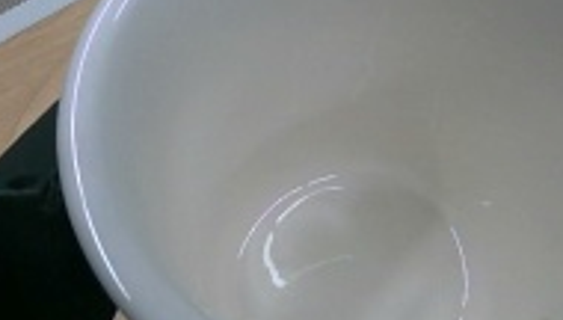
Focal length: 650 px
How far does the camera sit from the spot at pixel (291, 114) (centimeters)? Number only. 12.1
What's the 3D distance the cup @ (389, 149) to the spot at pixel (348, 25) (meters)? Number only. 0.031
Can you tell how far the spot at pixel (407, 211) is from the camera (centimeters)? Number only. 13.0
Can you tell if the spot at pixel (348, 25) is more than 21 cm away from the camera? no
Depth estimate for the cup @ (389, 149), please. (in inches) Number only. 5.1
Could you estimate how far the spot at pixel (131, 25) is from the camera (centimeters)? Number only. 8.7
